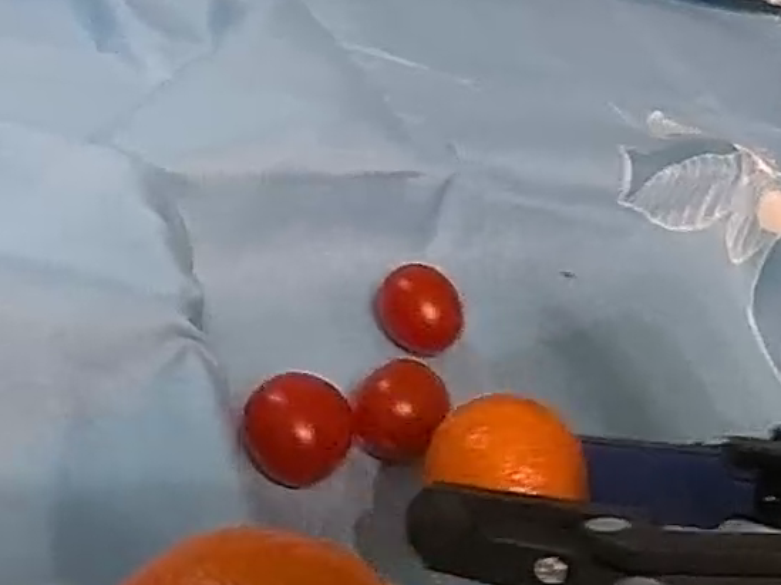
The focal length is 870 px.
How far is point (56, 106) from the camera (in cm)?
30.7
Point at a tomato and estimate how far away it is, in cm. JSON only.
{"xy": [299, 419], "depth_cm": 22.0}
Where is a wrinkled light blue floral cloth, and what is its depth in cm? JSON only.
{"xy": [22, 84], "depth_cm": 31.6}
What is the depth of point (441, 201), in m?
0.296
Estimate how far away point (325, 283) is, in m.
0.281
